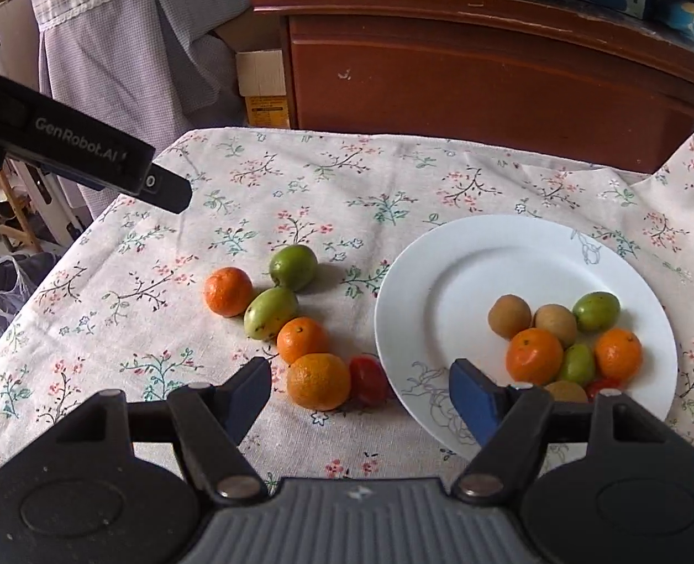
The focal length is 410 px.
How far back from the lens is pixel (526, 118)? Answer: 35.1 cm.
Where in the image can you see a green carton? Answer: No green carton visible.
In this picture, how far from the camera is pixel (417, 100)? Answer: 37.9 cm.
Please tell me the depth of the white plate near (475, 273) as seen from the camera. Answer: 27.4 cm.
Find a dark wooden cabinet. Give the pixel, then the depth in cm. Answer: (475, 62), 32.8 cm
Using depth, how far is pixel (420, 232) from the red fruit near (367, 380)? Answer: 14.4 cm.
